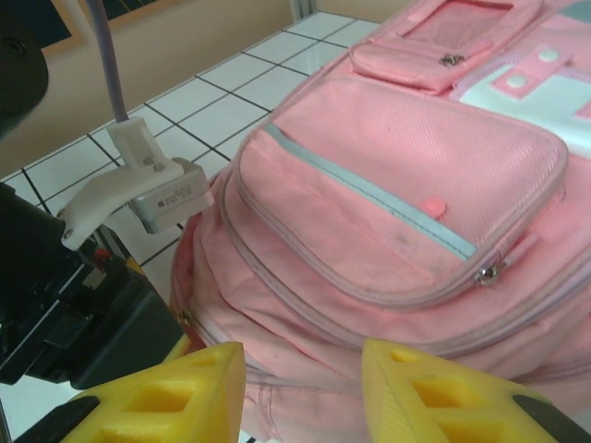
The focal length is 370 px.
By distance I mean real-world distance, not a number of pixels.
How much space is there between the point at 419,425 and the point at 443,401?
20mm

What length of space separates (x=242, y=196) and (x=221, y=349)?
0.203 metres

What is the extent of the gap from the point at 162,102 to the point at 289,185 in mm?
411

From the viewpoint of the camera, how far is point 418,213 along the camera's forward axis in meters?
0.205

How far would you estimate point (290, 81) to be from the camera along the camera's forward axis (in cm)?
55.5

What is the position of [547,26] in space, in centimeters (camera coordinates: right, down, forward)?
(19.9, -15.8, 28.6)

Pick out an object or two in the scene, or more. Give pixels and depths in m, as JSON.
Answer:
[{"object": "bag", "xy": [388, 203], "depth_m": 0.216}]

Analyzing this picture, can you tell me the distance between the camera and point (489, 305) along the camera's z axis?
18.5 cm

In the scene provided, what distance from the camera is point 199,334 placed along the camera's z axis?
9.57 inches

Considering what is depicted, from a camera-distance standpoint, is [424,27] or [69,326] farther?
[424,27]

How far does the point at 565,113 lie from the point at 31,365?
322 millimetres

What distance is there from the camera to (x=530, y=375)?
18.8cm

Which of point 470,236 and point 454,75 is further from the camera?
point 454,75

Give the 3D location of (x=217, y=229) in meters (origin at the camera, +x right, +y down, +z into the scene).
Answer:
(-0.061, 0.003, 0.285)

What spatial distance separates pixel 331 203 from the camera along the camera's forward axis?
0.790 ft

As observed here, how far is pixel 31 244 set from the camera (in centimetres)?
16.3

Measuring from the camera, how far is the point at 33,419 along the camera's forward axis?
0.273 m

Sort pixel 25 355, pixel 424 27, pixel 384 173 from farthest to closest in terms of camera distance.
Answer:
pixel 424 27
pixel 384 173
pixel 25 355
